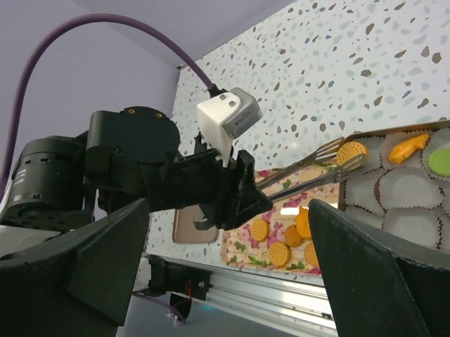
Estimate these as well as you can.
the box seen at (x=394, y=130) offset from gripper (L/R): right: 10.1 inches
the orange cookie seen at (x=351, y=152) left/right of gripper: right
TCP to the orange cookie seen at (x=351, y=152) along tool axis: 9.7 inches
